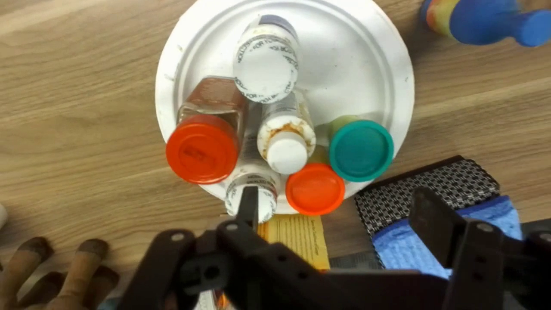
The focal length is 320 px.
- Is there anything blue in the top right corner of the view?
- Yes, a blue object.
- The teal-lidded cup located at (360,151) is how far from the camera? Roughly is fine. Tell me briefly.
- Estimated at 25 centimetres.
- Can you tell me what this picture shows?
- It looks down on several lidded jars and bottles grouped on a round white plate on a wood-grain surface, with black gripper parts at the bottom and some cloth to the right.
- Figure out whether the spot at (133,141) or the small-capped white bottle located at (287,151) is nearer the camera. Answer in a sentence.
- The small-capped white bottle located at (287,151) is the nearer one.
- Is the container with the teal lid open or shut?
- It is shut, with its lid on.
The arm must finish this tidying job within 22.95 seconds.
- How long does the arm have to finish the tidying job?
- 22.95 seconds
